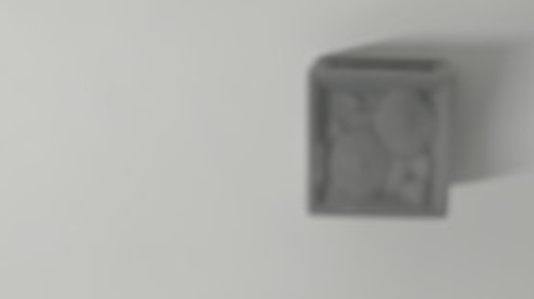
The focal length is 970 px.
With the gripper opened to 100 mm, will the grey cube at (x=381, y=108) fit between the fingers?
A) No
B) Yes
B) Yes

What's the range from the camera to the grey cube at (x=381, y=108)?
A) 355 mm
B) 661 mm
A) 355 mm

